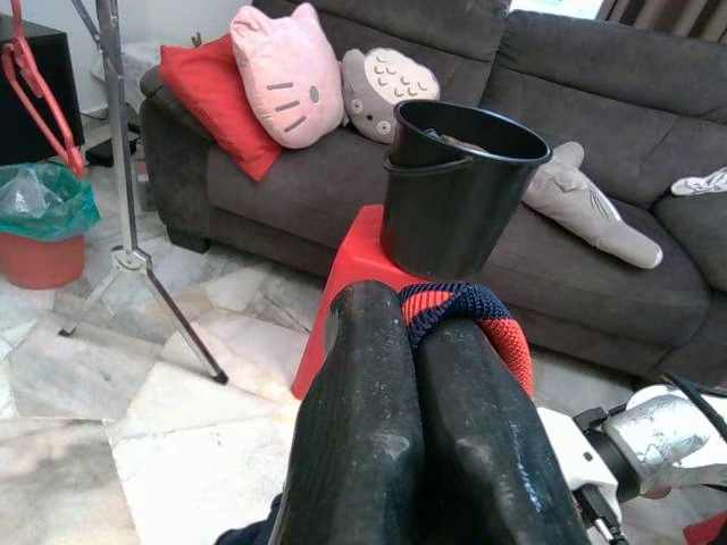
From where this photo was taken, how far away is pixel column 384, row 119 (centimetres)? Answer in JSON.

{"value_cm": 135.4}

What's the camera depth reading for pixel column 268, row 94 (centimetres)? Answer in JSON.

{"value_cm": 113.2}

Which is at a greater distance from the camera, pixel column 649, row 493 or pixel column 267, row 395? Answer in JSON.

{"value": "pixel column 267, row 395"}

Pixel column 563, row 464 is how far from the camera (centimetres)? Answer in JSON.

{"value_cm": 27.6}

Pixel column 563, row 464 and pixel column 268, row 94: distance (centimetres)? Answer in JSON.

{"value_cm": 108.3}

Does pixel column 392, row 252 fall at a range of less than 200 cm from the camera? Answer in JSON.

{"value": true}

For this image, determine the depth of pixel column 365, row 81. Report lengths in centimetres. Answer in JSON.

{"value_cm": 134.0}

